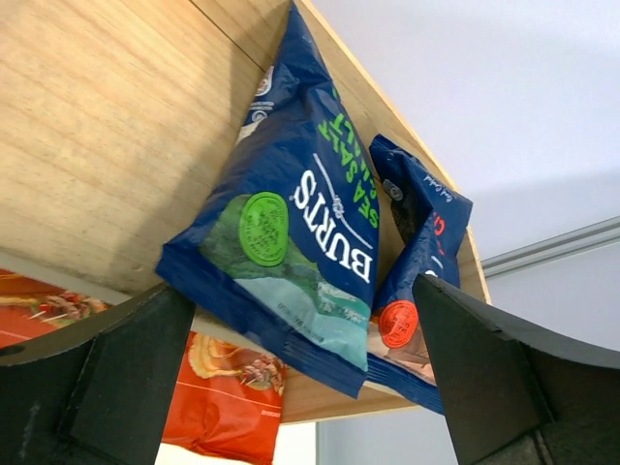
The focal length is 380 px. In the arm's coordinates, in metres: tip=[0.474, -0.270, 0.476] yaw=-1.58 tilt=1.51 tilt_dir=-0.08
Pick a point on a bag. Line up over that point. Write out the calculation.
Bag: at (276, 256)
Where the gripper would land: (276, 296)
Error right in the image ≈ -0.005 m
Error up in the image ≈ 0.015 m
Image right, in the arm's axes = (cos(yaw), sin(yaw)) = (cos(-1.58), sin(-1.58)) = (-0.009, -1.000)
Image up, in the arm's axes = (-sin(yaw), cos(yaw)) = (1.000, -0.009)
Move = error right · image right + error up · image up = -0.005 · (-0.009, -1.000) + 0.015 · (1.000, -0.009) = (0.015, 0.005) m
Goal = tip + move = (0.474, -0.270) + (0.015, 0.005) = (0.489, -0.265) m
Distance to move = √(0.015² + 0.005²) = 0.016 m
Lined up to begin with (within 0.02 m)? 0.016 < 0.02, so yes
